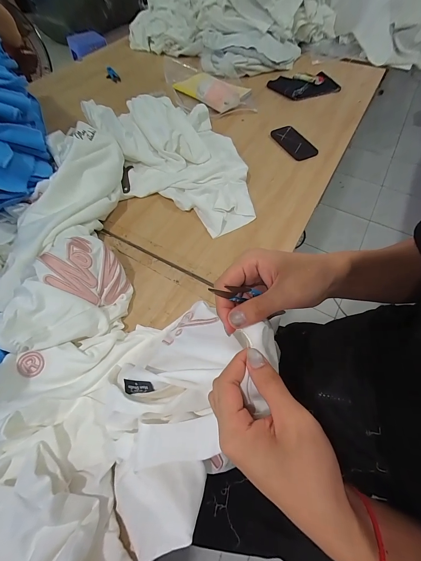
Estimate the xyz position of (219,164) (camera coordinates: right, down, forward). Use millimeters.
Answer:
(25, -310, 660)

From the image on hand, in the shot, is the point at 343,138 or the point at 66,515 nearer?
the point at 66,515

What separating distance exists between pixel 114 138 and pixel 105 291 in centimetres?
42.9

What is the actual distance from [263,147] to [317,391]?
72.3 centimetres

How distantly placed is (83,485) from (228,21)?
143.7 cm

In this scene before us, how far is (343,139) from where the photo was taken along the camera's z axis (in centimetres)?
78.0

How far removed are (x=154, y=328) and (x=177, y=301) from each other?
6.9cm

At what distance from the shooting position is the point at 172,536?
29.5cm

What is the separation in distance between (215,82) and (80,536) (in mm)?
1152

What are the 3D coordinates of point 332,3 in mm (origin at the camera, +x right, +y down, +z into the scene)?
(517, -1170, 1039)

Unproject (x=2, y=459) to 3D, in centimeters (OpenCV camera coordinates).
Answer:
(-27.2, 23.4, 32.1)

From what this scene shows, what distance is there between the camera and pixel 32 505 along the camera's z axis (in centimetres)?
28.6

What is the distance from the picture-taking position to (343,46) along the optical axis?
3.482ft

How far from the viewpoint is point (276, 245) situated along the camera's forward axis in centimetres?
56.3

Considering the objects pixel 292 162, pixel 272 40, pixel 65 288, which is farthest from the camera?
pixel 272 40

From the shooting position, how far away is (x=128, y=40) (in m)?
1.210

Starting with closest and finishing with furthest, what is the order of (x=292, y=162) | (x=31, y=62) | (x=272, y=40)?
(x=292, y=162) < (x=272, y=40) < (x=31, y=62)

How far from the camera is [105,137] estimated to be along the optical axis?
24.18 inches

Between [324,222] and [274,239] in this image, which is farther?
[324,222]

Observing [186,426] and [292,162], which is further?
[292,162]

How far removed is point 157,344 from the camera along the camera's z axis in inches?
16.57

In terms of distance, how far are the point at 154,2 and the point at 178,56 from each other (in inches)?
13.47

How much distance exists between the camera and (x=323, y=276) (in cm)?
25.2
